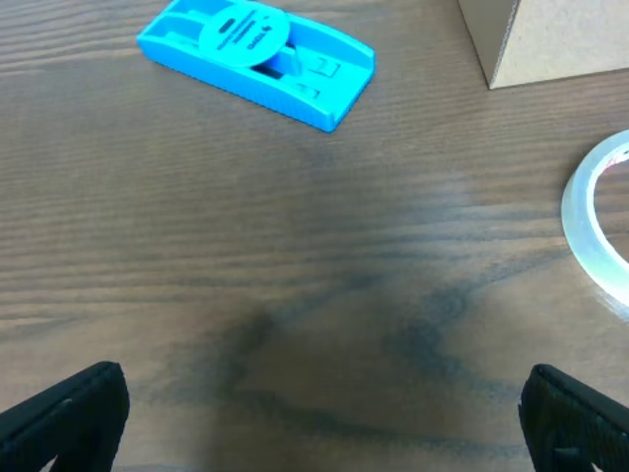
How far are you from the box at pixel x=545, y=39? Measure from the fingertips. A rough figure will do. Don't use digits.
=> Twenty-one centimetres.
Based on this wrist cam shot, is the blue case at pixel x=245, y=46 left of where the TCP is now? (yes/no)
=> Yes.
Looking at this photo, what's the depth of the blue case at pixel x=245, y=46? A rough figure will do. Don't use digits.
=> Twenty-four centimetres.
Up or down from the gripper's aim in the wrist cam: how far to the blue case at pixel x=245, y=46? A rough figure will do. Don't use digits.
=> Six centimetres up.
